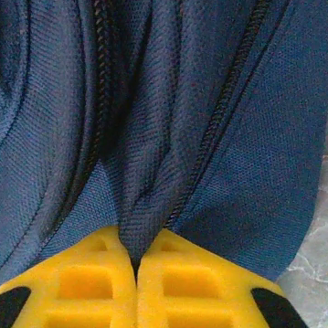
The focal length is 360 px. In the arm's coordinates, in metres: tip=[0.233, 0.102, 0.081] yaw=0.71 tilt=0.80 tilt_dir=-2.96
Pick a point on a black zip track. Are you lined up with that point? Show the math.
Black zip track: at (246, 52)
Where the gripper would land if lowered straight down: (187, 223)
Error right in the image ~ 0.014 m
Error up in the image ~ 0.052 m
Image right, in the arm's axes = (cos(yaw), sin(yaw)) = (cos(0.71), sin(0.71)) = (0.758, 0.652)
Image up, in the arm's axes = (-sin(yaw), cos(yaw)) = (-0.652, 0.758)
Move = error right * image right + error up * image up = 0.014 * (0.758, 0.652) + 0.052 * (-0.652, 0.758) = (-0.023, 0.049) m
New position = tip + move = (0.233, 0.102) + (-0.023, 0.049) = (0.210, 0.151) m
Distance to move = sqrt((-0.023)**2 + 0.049**2) = 0.054 m
Lined up (within 0.02 m)? 0.054 >= 0.02, so no
